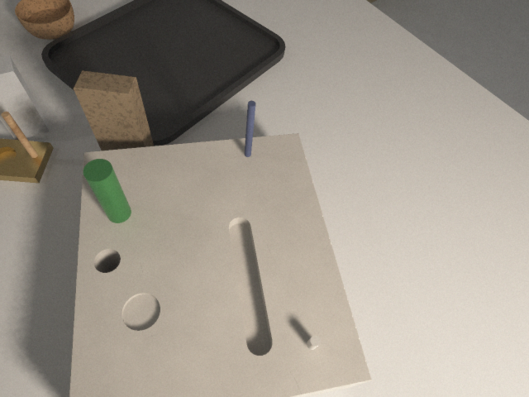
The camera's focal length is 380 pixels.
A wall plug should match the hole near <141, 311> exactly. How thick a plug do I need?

2.6 centimetres.

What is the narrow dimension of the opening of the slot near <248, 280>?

1.8 centimetres.

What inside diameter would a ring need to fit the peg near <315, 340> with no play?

0.7 centimetres.

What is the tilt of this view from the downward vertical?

31°.

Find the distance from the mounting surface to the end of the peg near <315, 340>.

1.3 centimetres.

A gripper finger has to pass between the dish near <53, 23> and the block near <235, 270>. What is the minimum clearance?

23.9 centimetres.

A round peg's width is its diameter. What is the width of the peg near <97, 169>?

1.9 centimetres.

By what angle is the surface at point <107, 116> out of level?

90°.

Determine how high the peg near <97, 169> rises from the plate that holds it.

6.0 centimetres.

